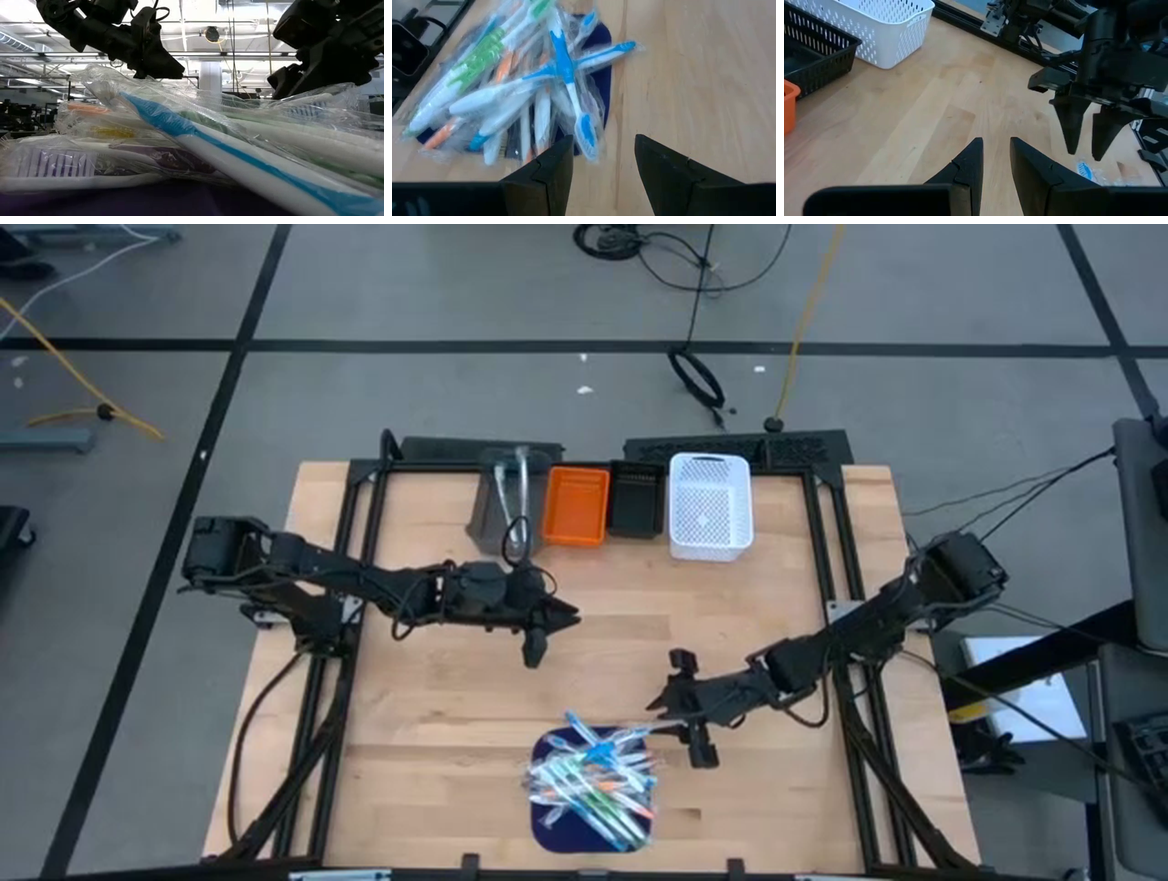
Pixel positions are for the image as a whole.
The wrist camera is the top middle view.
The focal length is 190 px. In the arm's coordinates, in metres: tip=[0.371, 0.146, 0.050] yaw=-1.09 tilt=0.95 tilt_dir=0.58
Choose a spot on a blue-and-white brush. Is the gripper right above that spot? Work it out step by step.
Blue-and-white brush: at (570, 84)
Where the gripper would land: (607, 168)
Offset right in the picture ≈ -0.025 m
Offset up in the picture ≈ 0.058 m
Picture right, in the arm's axes = (cos(yaw), sin(yaw)) = (cos(-1.09), sin(-1.09)) = (0.462, -0.887)
Picture up, in the arm's axes = (-sin(yaw), cos(yaw)) = (0.887, 0.462)
Move = offset right * picture right + offset up * picture up = -0.025 * (0.462, -0.887) + 0.058 * (0.887, 0.462) = (0.040, 0.049) m
Goal = tip + move = (0.371, 0.146) + (0.040, 0.049) = (0.411, 0.195) m
Length of the move = sqrt(0.040^2 + 0.049^2) = 0.063 m
Lined up (within 0.02 m)? 0.063 >= 0.02, so no
